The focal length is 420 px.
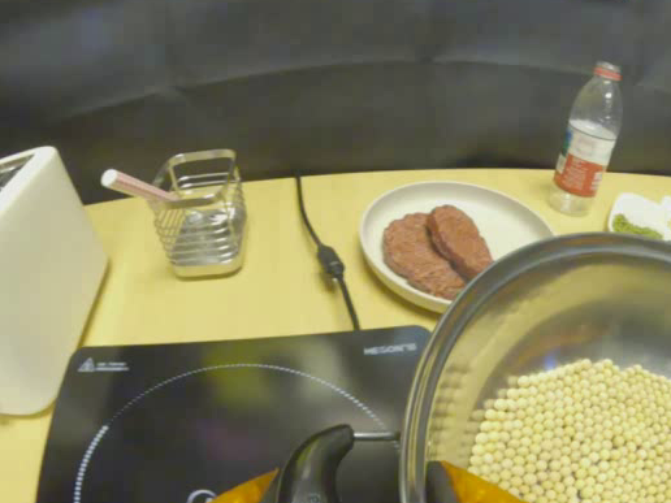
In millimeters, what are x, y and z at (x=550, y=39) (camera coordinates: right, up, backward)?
(293, 347, -456)

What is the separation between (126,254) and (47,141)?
0.778 feet

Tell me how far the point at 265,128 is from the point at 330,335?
1.192 feet

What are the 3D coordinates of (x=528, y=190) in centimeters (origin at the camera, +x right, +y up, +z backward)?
(27.3, 10.4, -54.3)

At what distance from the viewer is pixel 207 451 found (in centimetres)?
21.4

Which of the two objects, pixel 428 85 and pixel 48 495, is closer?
pixel 48 495

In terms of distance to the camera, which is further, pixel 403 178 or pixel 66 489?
pixel 403 178

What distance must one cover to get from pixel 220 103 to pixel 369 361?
1.356 feet

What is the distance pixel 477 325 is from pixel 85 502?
0.260 meters

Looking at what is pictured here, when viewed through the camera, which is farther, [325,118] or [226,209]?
[325,118]

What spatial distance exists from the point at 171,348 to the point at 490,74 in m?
0.536

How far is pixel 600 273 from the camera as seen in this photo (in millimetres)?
206

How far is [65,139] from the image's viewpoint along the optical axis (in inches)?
18.48

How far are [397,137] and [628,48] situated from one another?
41.2cm

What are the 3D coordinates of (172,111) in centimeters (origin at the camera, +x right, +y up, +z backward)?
(-21.1, 21.0, -48.5)

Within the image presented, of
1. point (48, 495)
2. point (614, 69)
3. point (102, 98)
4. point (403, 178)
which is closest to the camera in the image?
point (48, 495)

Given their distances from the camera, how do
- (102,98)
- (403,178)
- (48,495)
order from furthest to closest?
(403,178), (102,98), (48,495)

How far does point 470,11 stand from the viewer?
434 millimetres

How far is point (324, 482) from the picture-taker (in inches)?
4.50

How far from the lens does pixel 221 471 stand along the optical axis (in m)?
0.204

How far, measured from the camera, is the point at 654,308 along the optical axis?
20.5 centimetres

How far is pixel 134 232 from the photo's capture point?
1.619ft

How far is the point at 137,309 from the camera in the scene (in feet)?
1.257
